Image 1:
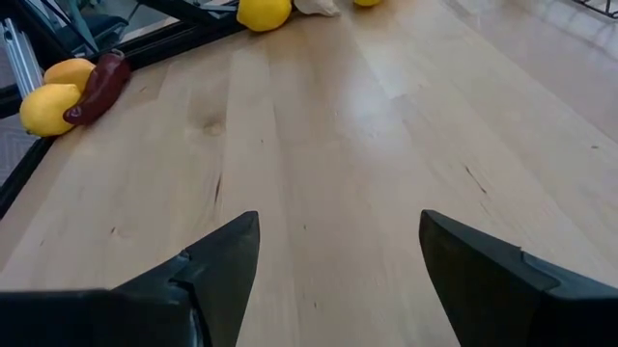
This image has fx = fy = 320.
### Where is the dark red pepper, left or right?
left

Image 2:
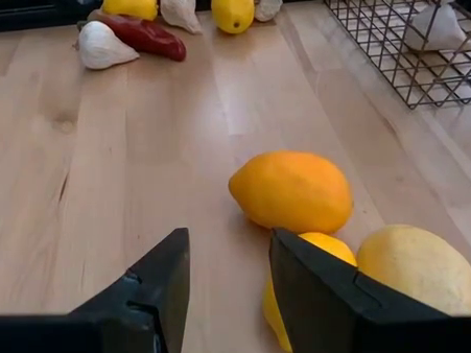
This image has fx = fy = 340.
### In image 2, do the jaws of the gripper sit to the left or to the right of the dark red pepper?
right

